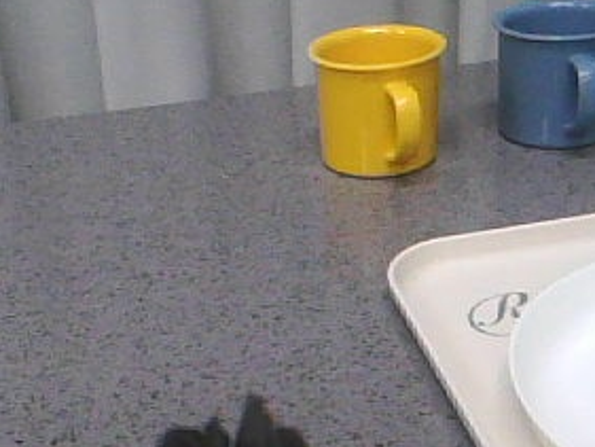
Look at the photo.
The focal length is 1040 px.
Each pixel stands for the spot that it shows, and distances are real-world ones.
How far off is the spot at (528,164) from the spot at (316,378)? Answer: 240mm
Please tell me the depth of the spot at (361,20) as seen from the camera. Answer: 760mm
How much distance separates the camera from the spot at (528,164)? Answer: 605mm
